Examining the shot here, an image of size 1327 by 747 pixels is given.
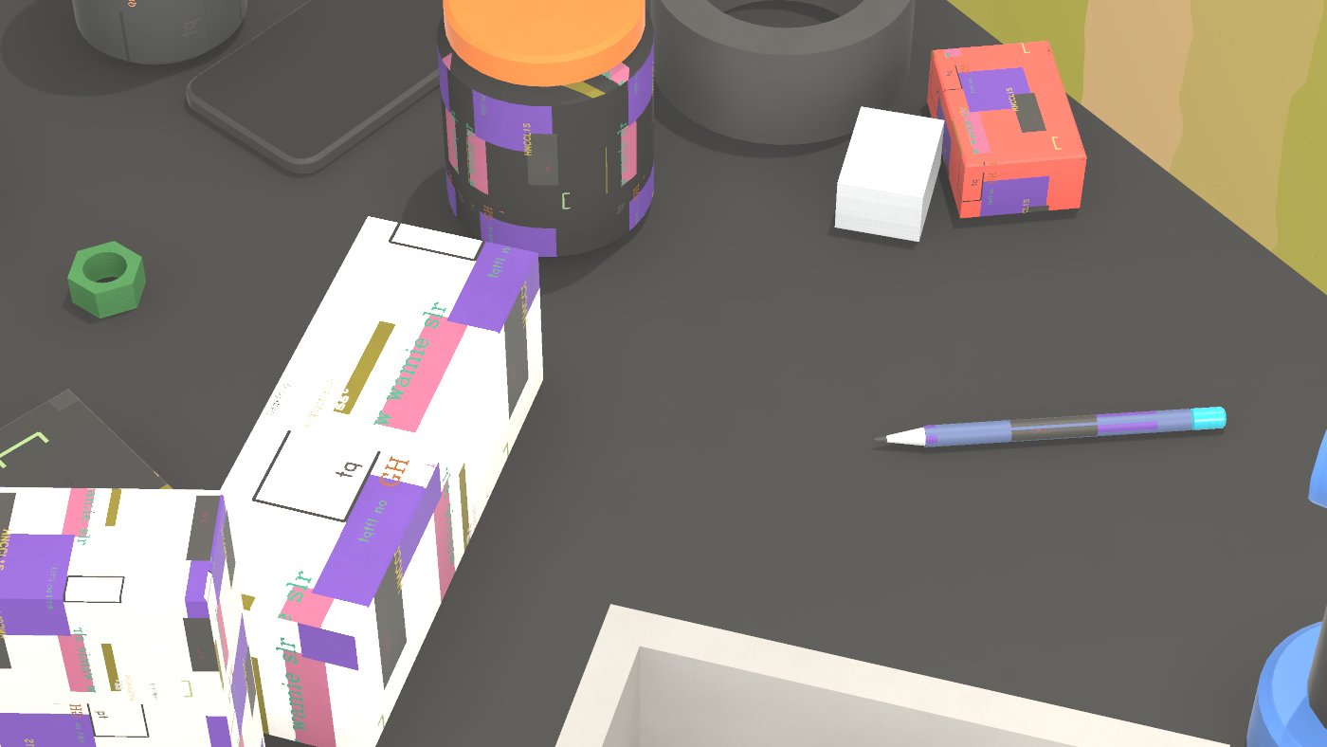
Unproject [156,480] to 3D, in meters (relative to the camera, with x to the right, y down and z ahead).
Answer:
(-0.180, 0.038, 1.068)

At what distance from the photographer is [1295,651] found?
1004mm

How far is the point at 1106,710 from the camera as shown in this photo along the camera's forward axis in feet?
3.382

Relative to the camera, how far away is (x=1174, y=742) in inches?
36.57

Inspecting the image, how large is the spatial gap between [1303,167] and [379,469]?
2.054 feet

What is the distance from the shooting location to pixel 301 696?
100.0 centimetres

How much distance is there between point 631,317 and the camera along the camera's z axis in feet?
3.809

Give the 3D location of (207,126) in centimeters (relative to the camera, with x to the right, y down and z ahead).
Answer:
(-18.8, -10.2, 123.6)

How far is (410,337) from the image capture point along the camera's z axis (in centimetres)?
105.8

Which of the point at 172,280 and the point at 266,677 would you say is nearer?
the point at 266,677

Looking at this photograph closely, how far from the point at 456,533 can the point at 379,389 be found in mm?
61

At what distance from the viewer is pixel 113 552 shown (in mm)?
823

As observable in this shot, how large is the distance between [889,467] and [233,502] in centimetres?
24.9

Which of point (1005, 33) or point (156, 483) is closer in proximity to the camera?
point (156, 483)

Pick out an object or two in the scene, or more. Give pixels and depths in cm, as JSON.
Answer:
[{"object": "pen", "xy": [1062, 428], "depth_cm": 111.2}, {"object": "block", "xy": [889, 173], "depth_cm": 118.2}]

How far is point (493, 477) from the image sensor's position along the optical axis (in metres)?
1.095

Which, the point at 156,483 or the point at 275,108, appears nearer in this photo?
the point at 156,483

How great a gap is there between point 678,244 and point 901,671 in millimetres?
290
